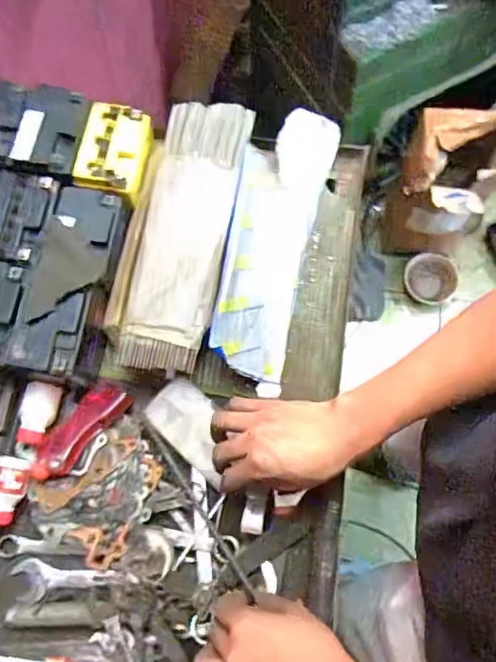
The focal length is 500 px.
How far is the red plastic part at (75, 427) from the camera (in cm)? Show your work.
Endpoints: (119, 387), (34, 480)
True size ≈ 14.0 cm
Size in the image = sqrt((119 - 34)^2 + (480 - 387)^2) = 126 px
Distance = focal length * true size / size in the image = 500 * 14.0 / 126 = 55.6 cm
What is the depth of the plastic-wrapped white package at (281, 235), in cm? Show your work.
Endpoints: (303, 108), (238, 374)
True size ≈ 33.9 cm
Size in the image = sqrt((303 - 238)^2 + (374 - 108)^2) = 274 px
Distance = focal length * true size / size in the image = 500 * 33.9 / 274 = 61.9 cm
